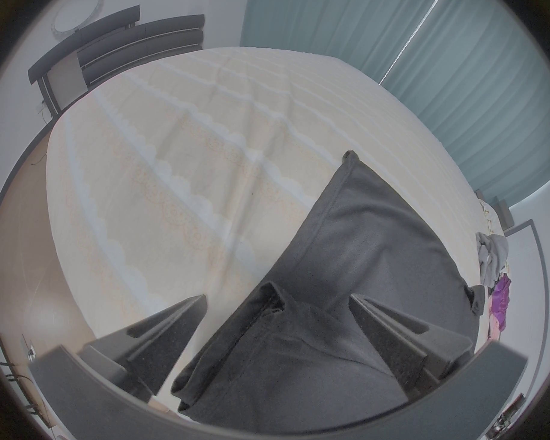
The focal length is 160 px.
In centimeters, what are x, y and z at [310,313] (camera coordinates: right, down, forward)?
(2.7, 7.1, 10.5)

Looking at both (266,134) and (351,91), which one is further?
(351,91)

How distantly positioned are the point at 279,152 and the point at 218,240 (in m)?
0.113

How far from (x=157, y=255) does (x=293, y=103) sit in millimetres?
271

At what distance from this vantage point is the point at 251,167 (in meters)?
0.146

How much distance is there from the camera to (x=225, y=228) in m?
0.119

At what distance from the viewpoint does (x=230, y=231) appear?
11.9 cm

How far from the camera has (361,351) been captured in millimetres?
98

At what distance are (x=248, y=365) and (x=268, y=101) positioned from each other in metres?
0.303

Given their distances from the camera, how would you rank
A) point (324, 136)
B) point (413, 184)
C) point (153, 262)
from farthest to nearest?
point (413, 184) > point (324, 136) > point (153, 262)

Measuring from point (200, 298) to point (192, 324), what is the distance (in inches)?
0.68

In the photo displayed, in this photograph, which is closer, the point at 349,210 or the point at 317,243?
the point at 317,243

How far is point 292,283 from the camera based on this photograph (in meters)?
0.112

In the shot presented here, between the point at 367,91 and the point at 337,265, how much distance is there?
0.665 metres

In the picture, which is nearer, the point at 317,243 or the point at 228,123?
the point at 317,243

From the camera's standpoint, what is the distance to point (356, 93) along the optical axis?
0.351 m

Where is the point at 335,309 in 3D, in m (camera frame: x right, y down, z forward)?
(0.049, 0.072, 0.109)

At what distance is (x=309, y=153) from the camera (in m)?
0.176

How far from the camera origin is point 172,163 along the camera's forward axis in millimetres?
128

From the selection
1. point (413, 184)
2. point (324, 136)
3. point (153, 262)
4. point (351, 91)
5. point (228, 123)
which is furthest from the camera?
point (351, 91)

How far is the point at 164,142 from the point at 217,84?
0.157m

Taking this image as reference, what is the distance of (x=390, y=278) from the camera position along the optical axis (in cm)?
13.2

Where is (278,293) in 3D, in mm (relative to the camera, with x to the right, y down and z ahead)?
(2, 53, 105)
